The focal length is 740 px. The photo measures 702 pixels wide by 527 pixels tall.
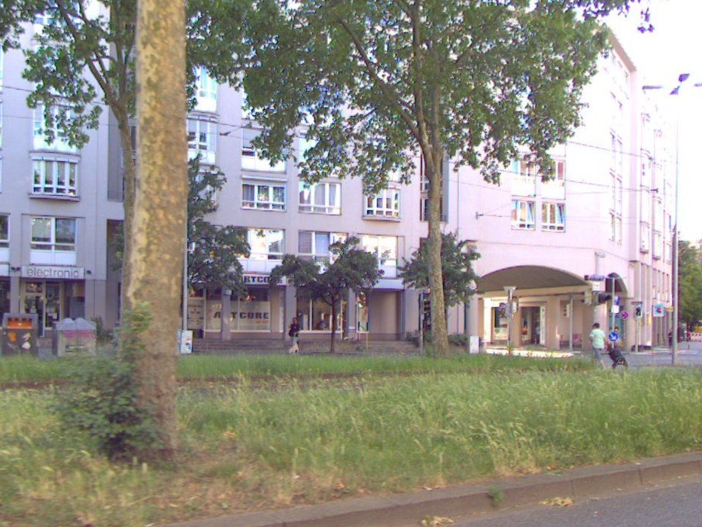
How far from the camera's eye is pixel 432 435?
7706 millimetres

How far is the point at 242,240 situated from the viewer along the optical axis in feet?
115

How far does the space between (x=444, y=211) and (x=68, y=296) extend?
22.6m

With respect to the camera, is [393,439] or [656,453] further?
[656,453]

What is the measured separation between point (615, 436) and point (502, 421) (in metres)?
1.18

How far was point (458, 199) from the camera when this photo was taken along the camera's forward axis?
46.5 metres

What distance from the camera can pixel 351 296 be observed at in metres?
42.8

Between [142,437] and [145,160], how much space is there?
2232 millimetres

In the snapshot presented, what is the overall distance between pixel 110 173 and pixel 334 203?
12638 mm

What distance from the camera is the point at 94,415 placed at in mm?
5641

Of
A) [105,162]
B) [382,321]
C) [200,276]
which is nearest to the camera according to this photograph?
[200,276]

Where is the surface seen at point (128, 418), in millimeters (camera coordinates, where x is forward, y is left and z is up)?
(5704, 1780, -1192)

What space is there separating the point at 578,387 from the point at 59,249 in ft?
102

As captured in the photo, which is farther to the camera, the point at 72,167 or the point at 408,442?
the point at 72,167

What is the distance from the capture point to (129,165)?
20.5ft

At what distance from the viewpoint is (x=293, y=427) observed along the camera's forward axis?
780cm

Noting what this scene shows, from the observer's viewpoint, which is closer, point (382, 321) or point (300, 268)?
point (300, 268)

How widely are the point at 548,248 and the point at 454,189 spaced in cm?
813

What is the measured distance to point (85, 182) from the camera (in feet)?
119

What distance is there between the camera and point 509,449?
7232 millimetres

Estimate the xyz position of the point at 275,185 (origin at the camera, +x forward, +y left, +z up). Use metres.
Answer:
(41.33, 4.25, 4.16)

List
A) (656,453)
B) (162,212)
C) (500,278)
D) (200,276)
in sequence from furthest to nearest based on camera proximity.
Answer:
(500,278)
(200,276)
(656,453)
(162,212)

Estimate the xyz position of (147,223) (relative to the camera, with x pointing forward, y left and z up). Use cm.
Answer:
(609, 171, 33)
